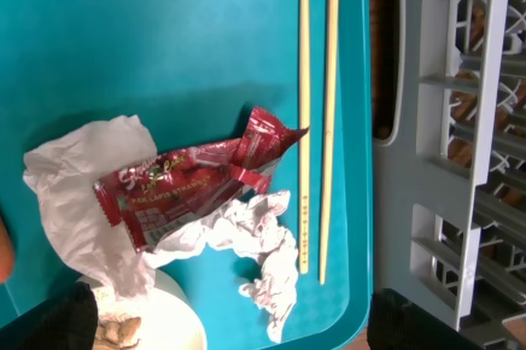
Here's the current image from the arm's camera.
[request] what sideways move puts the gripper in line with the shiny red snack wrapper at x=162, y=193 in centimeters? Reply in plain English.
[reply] The lateral move that lines the hand up with the shiny red snack wrapper is 4.5 cm left.
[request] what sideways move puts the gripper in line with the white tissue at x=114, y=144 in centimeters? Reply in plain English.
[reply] The lateral move that lines the hand up with the white tissue at x=114, y=144 is 7.8 cm left.
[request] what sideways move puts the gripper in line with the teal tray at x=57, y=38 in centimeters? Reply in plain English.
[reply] The lateral move that lines the hand up with the teal tray is 10.9 cm left.
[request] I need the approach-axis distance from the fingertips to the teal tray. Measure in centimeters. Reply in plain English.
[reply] Moving straight along its axis, the tool tip reaches the level of the teal tray after 17.9 cm.
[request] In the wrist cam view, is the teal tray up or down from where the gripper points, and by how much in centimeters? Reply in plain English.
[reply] Looking through the wrist camera, the vertical separation between the gripper's forward line and the teal tray is 3.7 cm up.
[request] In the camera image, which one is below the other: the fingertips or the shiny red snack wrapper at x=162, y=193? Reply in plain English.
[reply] The fingertips appear below the shiny red snack wrapper at x=162, y=193 in the camera image.
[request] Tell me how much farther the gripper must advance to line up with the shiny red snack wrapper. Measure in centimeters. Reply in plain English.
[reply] The fingertips would come level with the shiny red snack wrapper after a forward move of 14.6 cm.
